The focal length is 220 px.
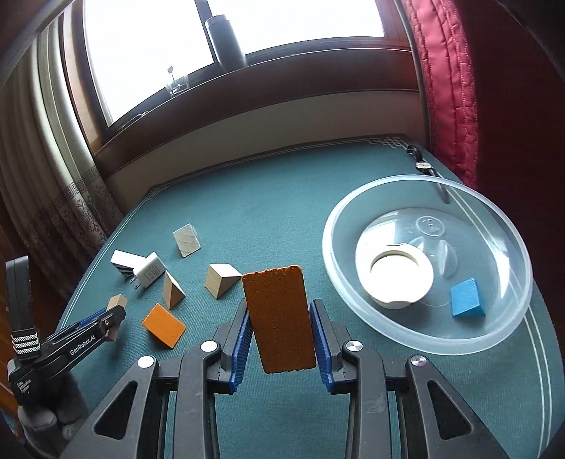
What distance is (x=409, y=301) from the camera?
0.466 feet

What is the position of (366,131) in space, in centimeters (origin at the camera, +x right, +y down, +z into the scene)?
(20.5, -29.4, 46.0)

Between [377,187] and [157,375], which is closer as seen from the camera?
[157,375]

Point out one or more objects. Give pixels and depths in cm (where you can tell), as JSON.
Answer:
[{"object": "wristwatch", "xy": [422, 164], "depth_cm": 30.9}, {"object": "blue block", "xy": [465, 297], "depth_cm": 13.4}, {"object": "white tape roll", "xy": [401, 275], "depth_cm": 16.4}, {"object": "orange block", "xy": [279, 321], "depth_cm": 10.3}, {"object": "clear plastic bowl", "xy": [509, 328]}]

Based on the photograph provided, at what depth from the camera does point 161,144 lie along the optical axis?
509 millimetres

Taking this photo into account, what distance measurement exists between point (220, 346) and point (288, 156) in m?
0.460

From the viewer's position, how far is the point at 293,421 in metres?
0.121

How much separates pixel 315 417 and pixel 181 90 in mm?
699

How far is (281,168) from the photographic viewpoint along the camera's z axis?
0.423 m

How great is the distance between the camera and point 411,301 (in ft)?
0.464

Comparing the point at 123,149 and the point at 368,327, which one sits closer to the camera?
the point at 368,327

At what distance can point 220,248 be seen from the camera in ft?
0.935

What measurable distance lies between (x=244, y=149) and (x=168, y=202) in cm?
23.6

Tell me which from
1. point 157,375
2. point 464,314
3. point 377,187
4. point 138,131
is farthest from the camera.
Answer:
point 138,131

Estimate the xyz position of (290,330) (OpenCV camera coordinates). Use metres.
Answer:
(0.003, 0.041, 0.103)

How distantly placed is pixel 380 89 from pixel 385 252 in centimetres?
44.6

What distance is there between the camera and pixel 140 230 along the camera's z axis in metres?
0.409

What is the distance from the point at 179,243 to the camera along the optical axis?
29.1cm
